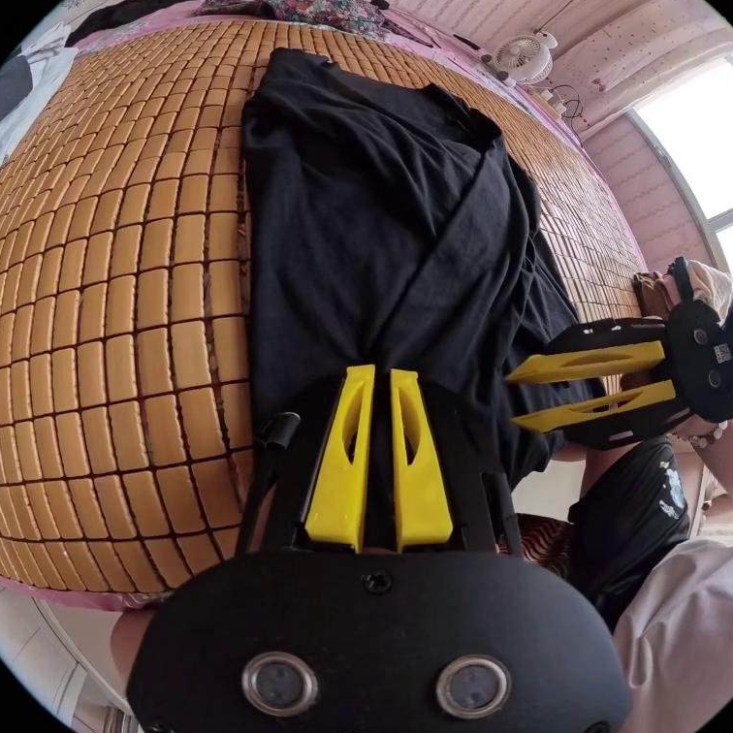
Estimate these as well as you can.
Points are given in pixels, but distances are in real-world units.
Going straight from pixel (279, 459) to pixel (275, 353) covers 8.2 cm.
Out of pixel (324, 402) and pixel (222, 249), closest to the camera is pixel (324, 402).
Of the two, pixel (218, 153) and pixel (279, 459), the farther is pixel (218, 153).
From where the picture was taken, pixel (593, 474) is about 32.4 cm away.
